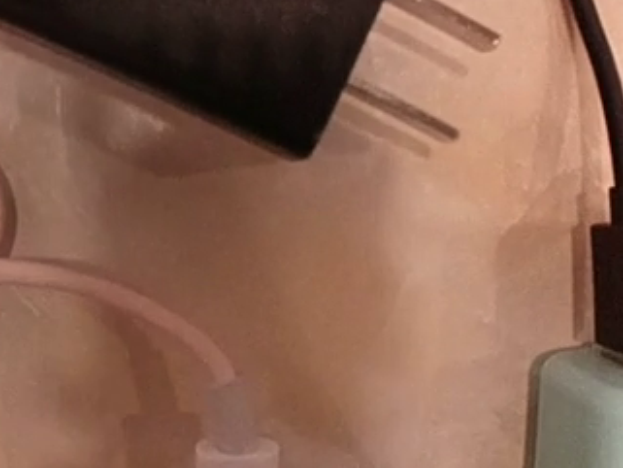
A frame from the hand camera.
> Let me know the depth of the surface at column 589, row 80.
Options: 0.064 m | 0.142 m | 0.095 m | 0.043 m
0.095 m
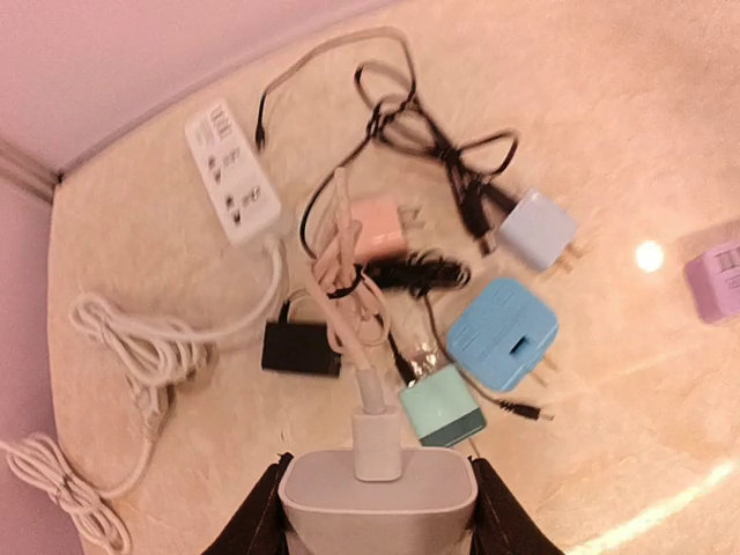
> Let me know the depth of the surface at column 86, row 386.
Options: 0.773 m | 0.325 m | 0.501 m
0.325 m
